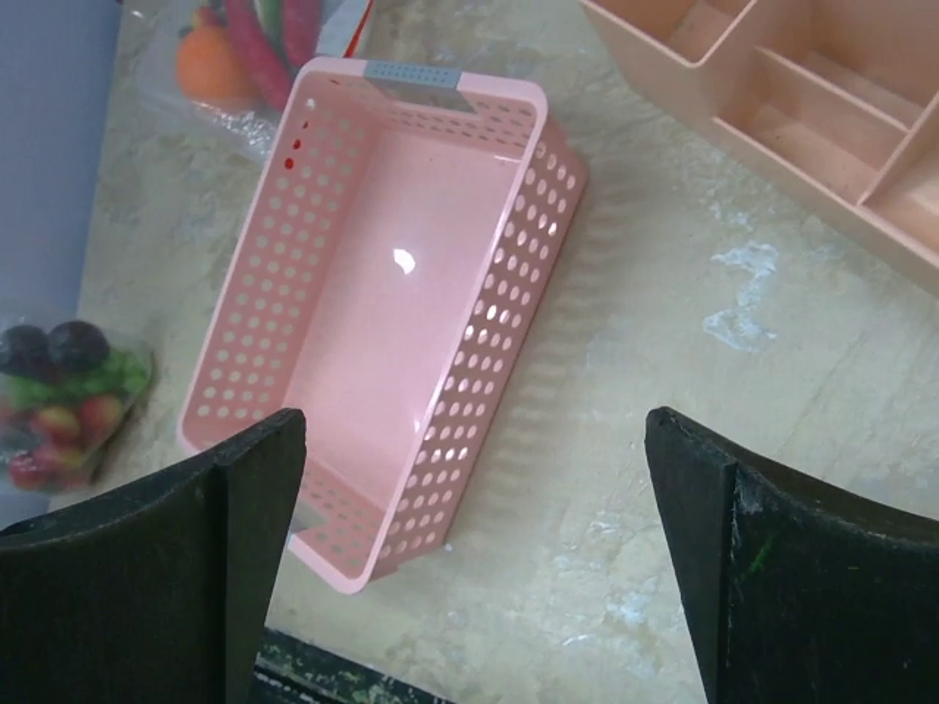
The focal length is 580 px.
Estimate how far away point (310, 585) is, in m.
0.450
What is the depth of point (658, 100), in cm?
33.4
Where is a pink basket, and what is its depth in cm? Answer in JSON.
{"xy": [418, 191], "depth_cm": 43.6}
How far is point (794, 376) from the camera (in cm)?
29.1
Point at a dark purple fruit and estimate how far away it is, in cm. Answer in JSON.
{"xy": [79, 348], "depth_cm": 54.9}
